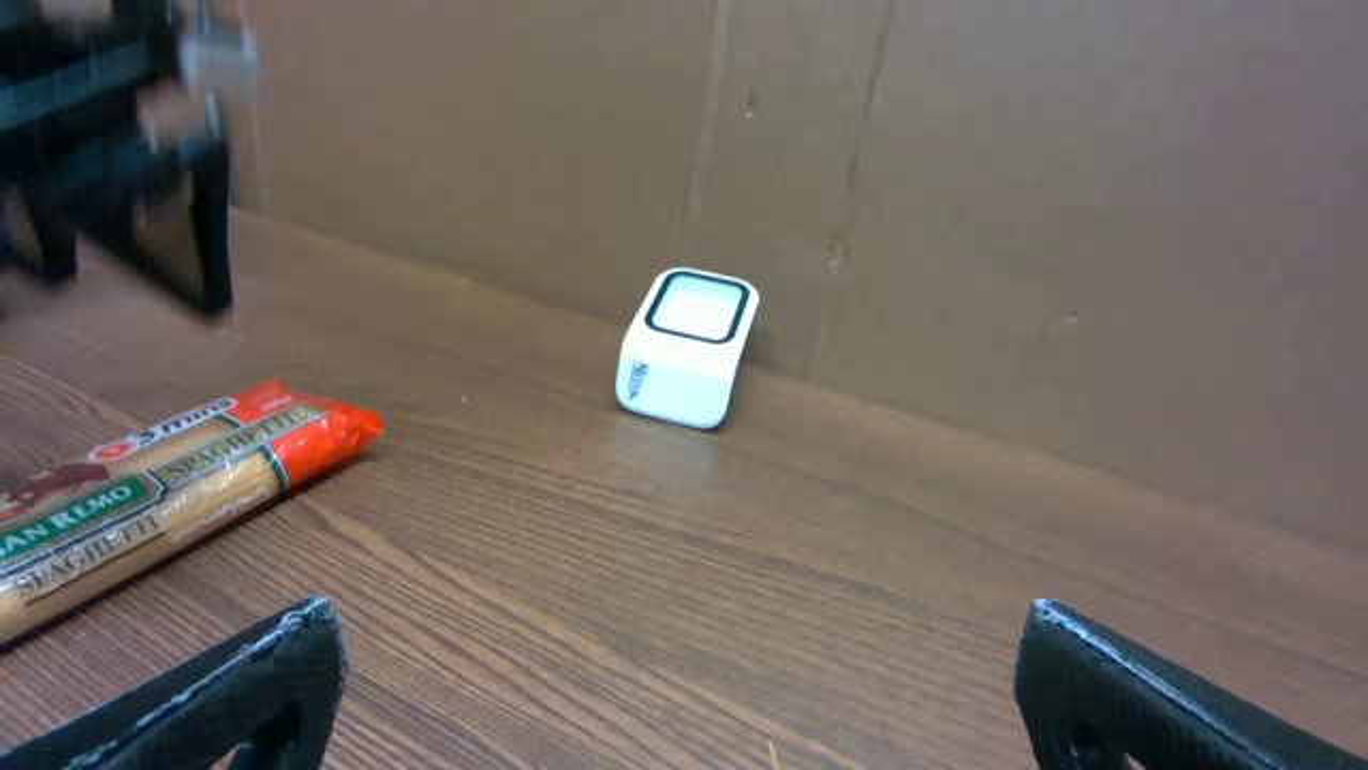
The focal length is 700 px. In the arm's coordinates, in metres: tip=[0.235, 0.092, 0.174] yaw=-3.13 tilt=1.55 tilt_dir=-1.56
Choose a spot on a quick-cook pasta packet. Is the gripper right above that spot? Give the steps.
Quick-cook pasta packet: at (120, 505)
Spot straight below the gripper: below the picture
Offset right in the picture ≈ -0.244 m
Offset up in the picture ≈ 0.192 m
Picture right, in the arm's axes = (cos(yaw), sin(yaw)) = (cos(-3.13), sin(-3.13)) = (-1.000, -0.012)
Picture up, in the arm's axes = (-sin(yaw), cos(yaw)) = (0.012, -1.000)
Move = offset right × picture right + offset up × picture up = -0.244 × (-1.000, -0.012) + 0.192 × (0.012, -1.000) = (0.246, -0.189) m
New position = tip + move = (0.235, 0.092) + (0.246, -0.189) = (0.481, -0.097) m
Length of the move = √(0.246² + (-0.189)²) = 0.310 m
Lined up (within 0.02 m)? 0.310 ≥ 0.02, so no
